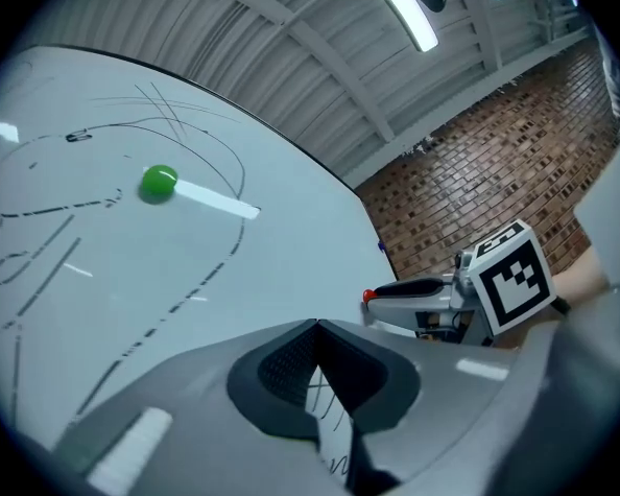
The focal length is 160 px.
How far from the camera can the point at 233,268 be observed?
11.3cm

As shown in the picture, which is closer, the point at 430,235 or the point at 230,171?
the point at 230,171

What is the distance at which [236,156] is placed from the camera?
180 millimetres

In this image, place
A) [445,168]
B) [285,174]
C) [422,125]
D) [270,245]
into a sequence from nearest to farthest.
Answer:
[270,245], [285,174], [445,168], [422,125]

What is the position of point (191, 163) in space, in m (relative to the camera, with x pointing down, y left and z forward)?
(-0.084, 0.119, 0.125)

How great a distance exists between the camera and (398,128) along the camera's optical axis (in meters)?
1.222

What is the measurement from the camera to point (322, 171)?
398 mm

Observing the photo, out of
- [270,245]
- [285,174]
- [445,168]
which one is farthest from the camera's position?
[445,168]

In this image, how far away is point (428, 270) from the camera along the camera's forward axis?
2.807ft

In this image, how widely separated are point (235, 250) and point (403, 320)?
0.600 feet

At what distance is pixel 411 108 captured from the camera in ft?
3.613

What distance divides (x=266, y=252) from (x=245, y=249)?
21mm

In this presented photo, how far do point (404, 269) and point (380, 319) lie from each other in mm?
970

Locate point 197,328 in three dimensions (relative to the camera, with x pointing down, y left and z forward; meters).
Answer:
(0.048, 0.066, 0.077)

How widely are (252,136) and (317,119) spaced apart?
1409 millimetres

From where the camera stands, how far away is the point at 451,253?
30.50 inches

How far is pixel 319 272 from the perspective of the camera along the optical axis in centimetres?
18.4

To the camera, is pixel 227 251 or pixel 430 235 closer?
pixel 227 251

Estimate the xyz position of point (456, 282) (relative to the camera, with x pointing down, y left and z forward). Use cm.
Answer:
(3.9, -16.0, 13.4)

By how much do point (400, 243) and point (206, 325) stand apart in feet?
3.880

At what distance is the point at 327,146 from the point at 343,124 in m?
0.281

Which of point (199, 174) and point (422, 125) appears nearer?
point (199, 174)

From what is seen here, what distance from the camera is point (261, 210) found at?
0.166 metres
